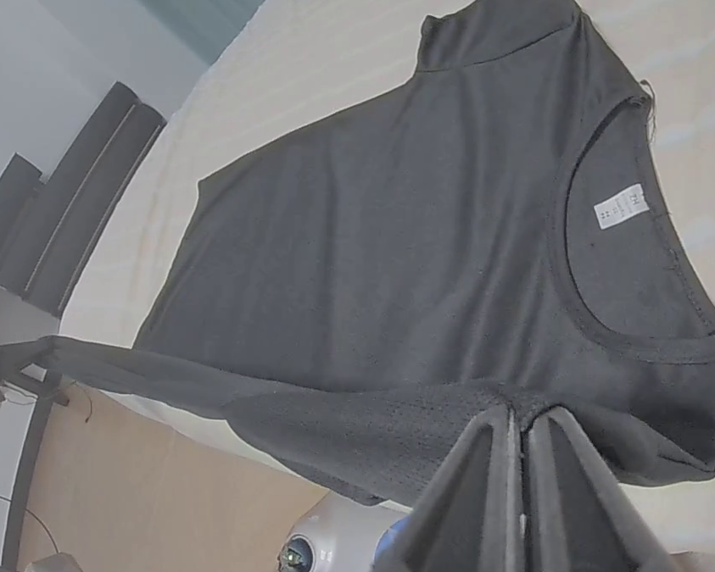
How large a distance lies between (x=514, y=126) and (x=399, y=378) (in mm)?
202

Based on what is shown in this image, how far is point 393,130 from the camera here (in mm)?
414

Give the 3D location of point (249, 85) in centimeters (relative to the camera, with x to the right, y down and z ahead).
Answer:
(-22.9, -37.7, 82.8)

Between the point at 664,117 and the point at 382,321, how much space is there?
0.241 m

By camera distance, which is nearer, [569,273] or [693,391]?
[693,391]

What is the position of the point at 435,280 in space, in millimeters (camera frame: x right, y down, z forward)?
(53, -3, 303)

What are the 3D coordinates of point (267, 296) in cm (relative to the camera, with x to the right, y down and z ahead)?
(-8.4, 1.1, 43.3)

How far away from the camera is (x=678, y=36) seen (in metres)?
0.228

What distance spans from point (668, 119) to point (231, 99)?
829mm

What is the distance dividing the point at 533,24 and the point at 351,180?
0.232 metres

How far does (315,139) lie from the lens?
1.677 ft

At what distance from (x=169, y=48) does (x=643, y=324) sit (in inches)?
116.77

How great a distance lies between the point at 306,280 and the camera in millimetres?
402

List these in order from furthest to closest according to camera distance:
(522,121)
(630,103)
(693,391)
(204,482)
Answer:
1. (204,482)
2. (522,121)
3. (630,103)
4. (693,391)

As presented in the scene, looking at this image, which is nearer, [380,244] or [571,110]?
[571,110]

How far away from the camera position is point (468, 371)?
252 mm

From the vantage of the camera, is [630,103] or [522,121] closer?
[630,103]

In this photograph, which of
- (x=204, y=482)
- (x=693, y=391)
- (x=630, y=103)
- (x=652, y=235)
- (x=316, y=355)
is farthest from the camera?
(x=204, y=482)

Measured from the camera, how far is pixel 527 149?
28.6 centimetres

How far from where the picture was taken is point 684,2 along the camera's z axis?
0.233m

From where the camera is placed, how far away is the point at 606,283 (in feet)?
0.698

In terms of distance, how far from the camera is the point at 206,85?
109.6cm

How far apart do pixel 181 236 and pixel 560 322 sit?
1.946ft
